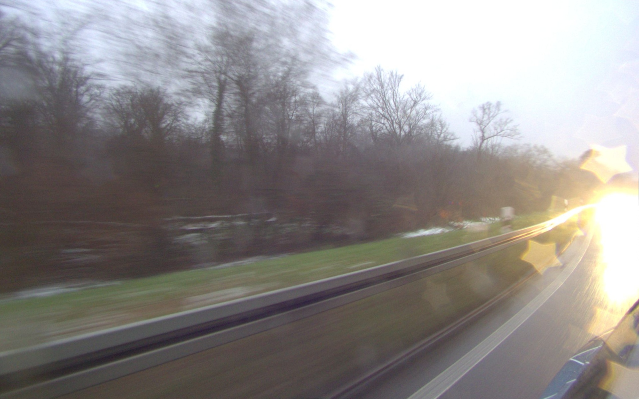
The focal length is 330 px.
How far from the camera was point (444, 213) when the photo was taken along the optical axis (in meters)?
21.3

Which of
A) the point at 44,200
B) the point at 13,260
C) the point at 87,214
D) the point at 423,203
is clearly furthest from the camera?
the point at 423,203

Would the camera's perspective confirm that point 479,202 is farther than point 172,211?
Yes

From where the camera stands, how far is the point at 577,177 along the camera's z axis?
241ft

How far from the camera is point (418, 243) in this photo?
318 inches

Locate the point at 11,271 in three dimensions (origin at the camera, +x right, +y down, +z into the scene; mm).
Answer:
(-6438, 1546, 6994)

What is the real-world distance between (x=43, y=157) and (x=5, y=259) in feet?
9.16

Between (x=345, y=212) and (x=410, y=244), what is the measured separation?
550 centimetres

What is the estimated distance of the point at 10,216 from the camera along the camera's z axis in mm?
7382

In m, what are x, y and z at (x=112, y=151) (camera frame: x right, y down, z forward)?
(-5.12, -1.07, 8.36)

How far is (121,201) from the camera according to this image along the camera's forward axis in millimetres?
7959

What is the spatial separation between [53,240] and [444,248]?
9.52m

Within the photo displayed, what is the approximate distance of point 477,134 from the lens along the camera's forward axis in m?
39.6

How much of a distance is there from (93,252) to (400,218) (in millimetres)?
13004

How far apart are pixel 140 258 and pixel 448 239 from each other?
842 cm

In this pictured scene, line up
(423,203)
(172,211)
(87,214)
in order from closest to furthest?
(87,214) → (172,211) → (423,203)

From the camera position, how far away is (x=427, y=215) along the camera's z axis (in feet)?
64.8

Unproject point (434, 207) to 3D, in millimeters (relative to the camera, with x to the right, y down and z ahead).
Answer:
(6989, 651, 19433)

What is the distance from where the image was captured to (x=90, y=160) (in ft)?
34.7

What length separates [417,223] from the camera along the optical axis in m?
18.7

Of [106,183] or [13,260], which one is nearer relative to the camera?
[13,260]

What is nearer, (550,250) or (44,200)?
(44,200)

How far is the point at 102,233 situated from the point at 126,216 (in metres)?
0.62
